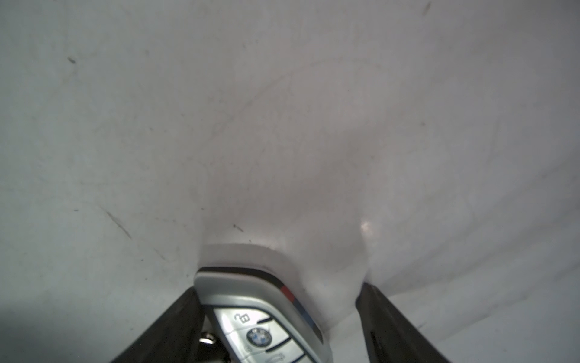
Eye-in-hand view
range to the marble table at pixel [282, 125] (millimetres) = 72
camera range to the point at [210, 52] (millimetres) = 65
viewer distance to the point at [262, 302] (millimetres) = 82
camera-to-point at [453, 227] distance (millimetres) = 83
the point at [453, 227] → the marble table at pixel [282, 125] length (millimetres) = 79
